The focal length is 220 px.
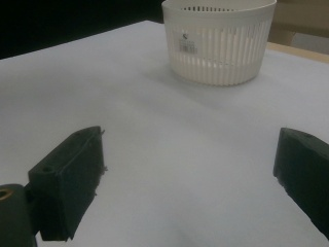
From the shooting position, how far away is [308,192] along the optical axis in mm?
79

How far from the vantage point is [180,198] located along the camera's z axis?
0.608ft

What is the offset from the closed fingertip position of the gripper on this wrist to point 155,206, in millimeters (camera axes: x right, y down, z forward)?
(-18, 60, 69)

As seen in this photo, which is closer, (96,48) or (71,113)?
(71,113)

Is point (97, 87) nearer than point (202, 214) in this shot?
No

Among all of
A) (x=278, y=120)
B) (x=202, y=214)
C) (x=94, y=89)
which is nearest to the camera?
(x=202, y=214)

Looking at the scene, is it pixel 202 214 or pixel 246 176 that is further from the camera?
pixel 246 176

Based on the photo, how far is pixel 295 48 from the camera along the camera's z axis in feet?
1.555

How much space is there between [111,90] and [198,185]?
203mm

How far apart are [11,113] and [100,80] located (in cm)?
13.2

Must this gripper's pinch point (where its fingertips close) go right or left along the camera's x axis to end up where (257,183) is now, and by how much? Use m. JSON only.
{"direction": "right", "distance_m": 0.069}

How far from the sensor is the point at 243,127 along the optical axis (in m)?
0.247

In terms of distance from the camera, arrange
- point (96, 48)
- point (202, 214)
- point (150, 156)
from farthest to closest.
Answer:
1. point (96, 48)
2. point (150, 156)
3. point (202, 214)

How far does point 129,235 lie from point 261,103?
21.9 centimetres

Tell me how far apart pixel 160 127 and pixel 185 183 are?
0.272 ft

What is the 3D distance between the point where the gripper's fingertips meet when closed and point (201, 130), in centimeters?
14.1

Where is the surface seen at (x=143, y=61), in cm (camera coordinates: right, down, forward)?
(-3.8, -11.3, 40.6)

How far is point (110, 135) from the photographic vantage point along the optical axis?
0.830 ft

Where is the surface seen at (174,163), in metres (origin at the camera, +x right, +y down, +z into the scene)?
(0.009, 0.038, 0.215)

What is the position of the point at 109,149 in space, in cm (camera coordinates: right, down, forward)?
(-5.8, 2.8, 23.6)

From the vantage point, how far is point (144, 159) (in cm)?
22.2

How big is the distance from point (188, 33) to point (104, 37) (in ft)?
0.981

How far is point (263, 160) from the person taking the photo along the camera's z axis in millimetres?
209

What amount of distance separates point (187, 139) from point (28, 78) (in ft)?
1.005

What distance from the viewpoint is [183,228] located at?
0.544 feet

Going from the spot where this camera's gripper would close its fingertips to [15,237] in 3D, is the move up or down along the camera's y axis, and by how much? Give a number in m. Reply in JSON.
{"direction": "down", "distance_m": 0.017}

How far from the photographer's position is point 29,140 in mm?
256
